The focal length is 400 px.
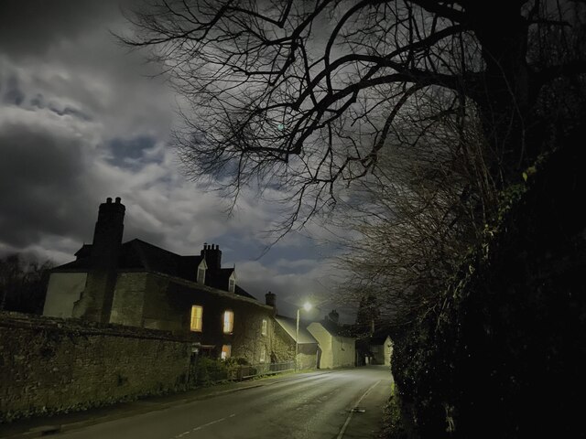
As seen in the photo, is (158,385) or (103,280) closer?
(158,385)

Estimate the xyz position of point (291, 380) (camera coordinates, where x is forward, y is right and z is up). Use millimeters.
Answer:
(29766, -102, -11998)

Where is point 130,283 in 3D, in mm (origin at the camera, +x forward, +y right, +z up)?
(25406, -10299, -4091)

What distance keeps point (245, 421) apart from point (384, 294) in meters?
8.34

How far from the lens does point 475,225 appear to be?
4438mm

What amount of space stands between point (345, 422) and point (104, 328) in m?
9.77

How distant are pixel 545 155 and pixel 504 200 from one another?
0.72m

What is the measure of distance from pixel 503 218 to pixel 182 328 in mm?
26847

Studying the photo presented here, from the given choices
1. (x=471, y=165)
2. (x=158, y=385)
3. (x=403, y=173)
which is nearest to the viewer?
(x=471, y=165)

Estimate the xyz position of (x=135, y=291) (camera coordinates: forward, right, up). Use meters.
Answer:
(25.14, -9.85, -4.51)

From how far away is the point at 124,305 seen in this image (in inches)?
990

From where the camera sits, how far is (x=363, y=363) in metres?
75.1

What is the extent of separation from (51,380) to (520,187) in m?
14.8

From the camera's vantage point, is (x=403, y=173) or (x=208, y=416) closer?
(x=403, y=173)

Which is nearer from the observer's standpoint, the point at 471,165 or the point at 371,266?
the point at 471,165

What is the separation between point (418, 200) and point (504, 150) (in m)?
1.20

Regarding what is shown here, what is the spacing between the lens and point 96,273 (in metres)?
25.0

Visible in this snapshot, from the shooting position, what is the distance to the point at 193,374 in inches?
902

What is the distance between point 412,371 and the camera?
764 cm

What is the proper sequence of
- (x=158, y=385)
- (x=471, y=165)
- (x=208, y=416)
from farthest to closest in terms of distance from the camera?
1. (x=158, y=385)
2. (x=208, y=416)
3. (x=471, y=165)

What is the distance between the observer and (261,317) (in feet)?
127

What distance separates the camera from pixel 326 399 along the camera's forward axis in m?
19.4

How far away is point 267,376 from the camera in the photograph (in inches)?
1298
